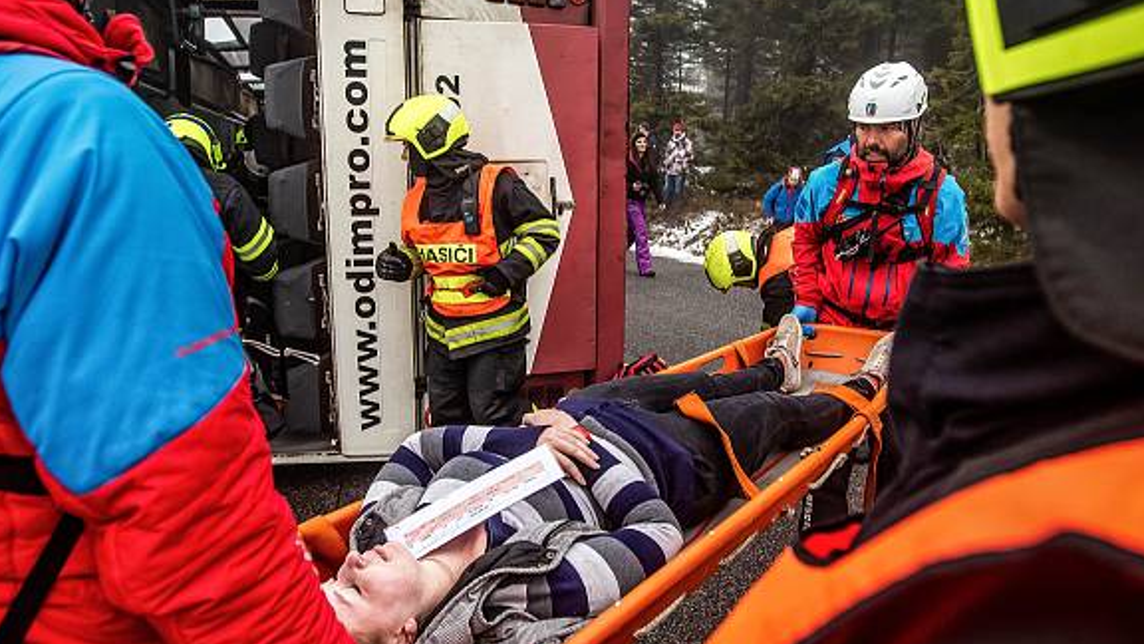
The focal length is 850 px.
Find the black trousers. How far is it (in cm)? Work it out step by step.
Pixel: (733, 414)
Endpoints: (572, 394), (839, 430)
Size in the image = √((839 − 572)² + (430 − 394)²) = 269 px
Physical size ≈ 76.9 cm
Depth = focal length × physical size ÷ size in the image = 850 × 76.9 ÷ 269 = 243.0 cm
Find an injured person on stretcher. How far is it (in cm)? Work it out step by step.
Pixel: (559, 521)
Endpoints: (356, 637), (797, 378)
Size in the image = √((797 − 356)² + (637 − 378)²) = 511 px
Physical size ≈ 115.7 cm
Depth = focal length × physical size ÷ size in the image = 850 × 115.7 ÷ 511 = 192.5 cm
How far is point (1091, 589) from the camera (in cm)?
64.6
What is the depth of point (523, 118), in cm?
282.7
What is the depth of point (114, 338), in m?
0.92
